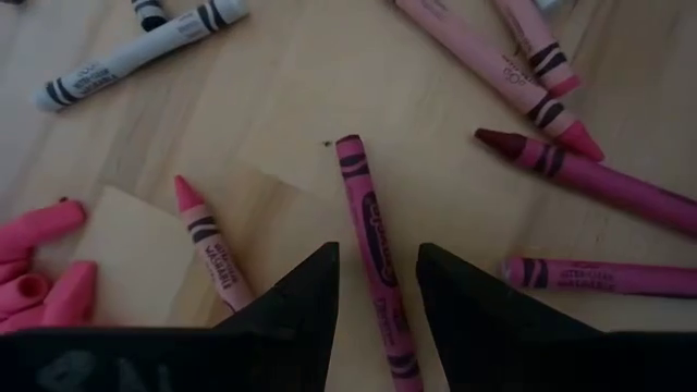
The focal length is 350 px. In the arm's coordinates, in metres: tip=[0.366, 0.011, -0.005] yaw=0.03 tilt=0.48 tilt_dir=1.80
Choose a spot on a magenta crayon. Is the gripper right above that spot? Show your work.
Magenta crayon: pixel (368, 227)
Spot straight below the gripper: (383, 260)
Error right in the picture ≈ -0.005 m
Error up in the picture ≈ 0.010 m
Picture right, in the arm's axes = (cos(yaw), sin(yaw)) = (cos(0.03), sin(0.03)) = (1.000, 0.030)
Picture up, in the arm's axes = (-sin(yaw), cos(yaw)) = (-0.030, 1.000)
Move = error right × picture right + error up × picture up = -0.005 × (1.000, 0.030) + 0.010 × (-0.030, 1.000) = (-0.005, 0.010) m
Target = tip + move = (0.366, 0.011) + (-0.005, 0.010) = (0.361, 0.021) m
Length of the move = √((-0.005)² + 0.010²) = 0.011 m
Lined up (within 0.02 m)? 0.011 < 0.02, so yes
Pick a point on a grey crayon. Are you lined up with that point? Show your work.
Grey crayon: pixel (143, 49)
Spot straight below the gripper: (383, 260)
Error right in the picture ≈ -0.079 m
Error up in the picture ≈ 0.070 m
Picture right, in the arm's axes = (cos(yaw), sin(yaw)) = (cos(0.03), sin(0.03)) = (1.000, 0.030)
Picture up, in the arm's axes = (-sin(yaw), cos(yaw)) = (-0.030, 1.000)
Move = error right × picture right + error up × picture up = -0.079 × (1.000, 0.030) + 0.070 × (-0.030, 1.000) = (-0.081, 0.068) m
Target = tip + move = (0.366, 0.011) + (-0.081, 0.068) = (0.285, 0.079) m
Length of the move = √((-0.081)² + 0.068²) = 0.106 m
Lined up (within 0.02 m)? 0.106 ≥ 0.02, so no
